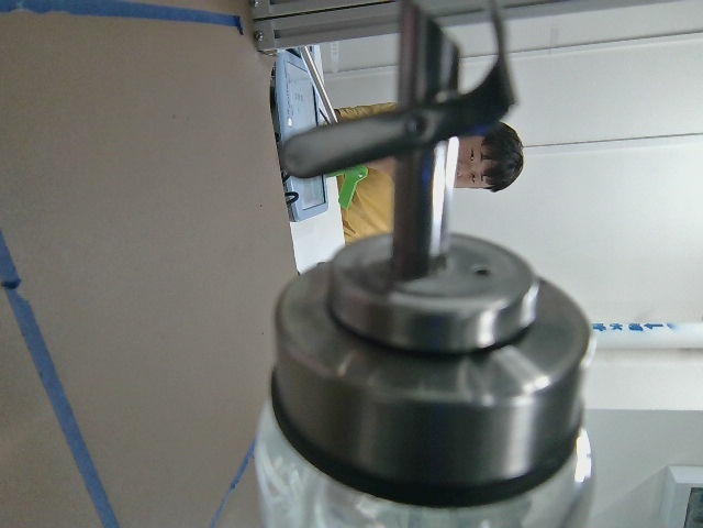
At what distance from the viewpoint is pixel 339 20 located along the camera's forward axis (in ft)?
1.692

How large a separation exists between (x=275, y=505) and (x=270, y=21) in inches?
18.44

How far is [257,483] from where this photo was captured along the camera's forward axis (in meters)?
0.520

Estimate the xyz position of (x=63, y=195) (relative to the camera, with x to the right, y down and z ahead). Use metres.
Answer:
(-0.161, -0.037, 0.281)

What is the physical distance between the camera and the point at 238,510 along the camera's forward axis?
479 mm

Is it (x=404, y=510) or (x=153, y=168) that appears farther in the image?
(x=153, y=168)

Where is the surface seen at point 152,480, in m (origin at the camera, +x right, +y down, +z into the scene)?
(-0.138, 0.150, 0.350)

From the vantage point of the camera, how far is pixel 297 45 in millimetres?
536

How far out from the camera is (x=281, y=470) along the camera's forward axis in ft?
0.753

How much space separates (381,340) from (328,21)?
0.434 metres

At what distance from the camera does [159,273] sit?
0.369 m

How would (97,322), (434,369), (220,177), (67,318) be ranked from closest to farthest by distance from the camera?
1. (434,369)
2. (67,318)
3. (97,322)
4. (220,177)

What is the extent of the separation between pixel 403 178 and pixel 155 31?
29.1 centimetres

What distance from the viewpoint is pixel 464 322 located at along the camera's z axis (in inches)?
6.86

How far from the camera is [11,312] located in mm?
245

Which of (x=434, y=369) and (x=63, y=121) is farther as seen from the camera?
(x=63, y=121)

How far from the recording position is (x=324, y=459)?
0.622ft

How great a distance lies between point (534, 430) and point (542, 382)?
0.059 ft

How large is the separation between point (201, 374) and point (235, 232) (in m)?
0.143

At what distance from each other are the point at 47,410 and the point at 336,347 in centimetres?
17.9

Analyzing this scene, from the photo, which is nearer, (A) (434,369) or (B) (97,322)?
(A) (434,369)

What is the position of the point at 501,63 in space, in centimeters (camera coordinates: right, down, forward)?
(5.1, -6.8, 17.4)

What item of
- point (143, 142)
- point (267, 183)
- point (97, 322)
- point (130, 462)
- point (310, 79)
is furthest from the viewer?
point (310, 79)
